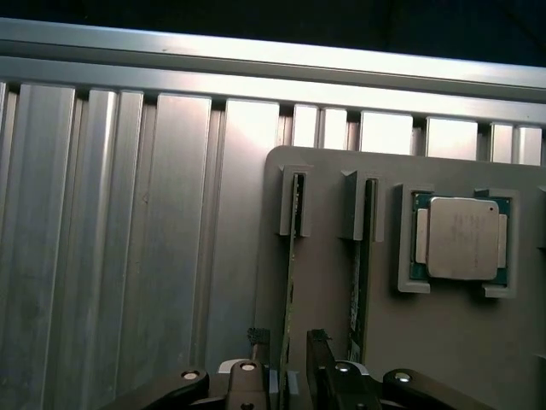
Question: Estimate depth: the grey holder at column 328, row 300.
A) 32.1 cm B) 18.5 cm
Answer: B

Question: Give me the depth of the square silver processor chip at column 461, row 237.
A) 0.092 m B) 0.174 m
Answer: B

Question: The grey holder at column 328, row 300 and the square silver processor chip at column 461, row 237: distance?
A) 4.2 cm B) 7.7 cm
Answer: B

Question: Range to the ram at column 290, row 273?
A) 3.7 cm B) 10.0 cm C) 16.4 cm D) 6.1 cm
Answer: C

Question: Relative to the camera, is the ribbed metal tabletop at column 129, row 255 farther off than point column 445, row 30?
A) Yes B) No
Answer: B

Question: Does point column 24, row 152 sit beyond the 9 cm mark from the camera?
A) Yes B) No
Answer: A

